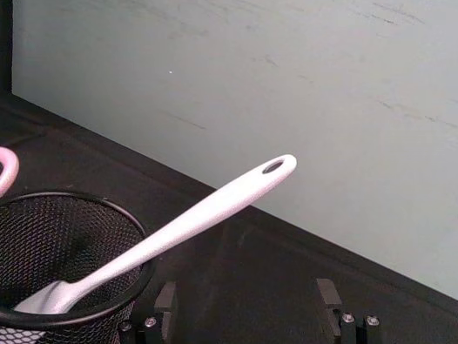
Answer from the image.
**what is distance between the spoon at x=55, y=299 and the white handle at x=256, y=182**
About 13.4cm

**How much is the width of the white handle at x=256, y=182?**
About 1.2cm

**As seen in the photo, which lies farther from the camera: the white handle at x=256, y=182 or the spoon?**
The spoon

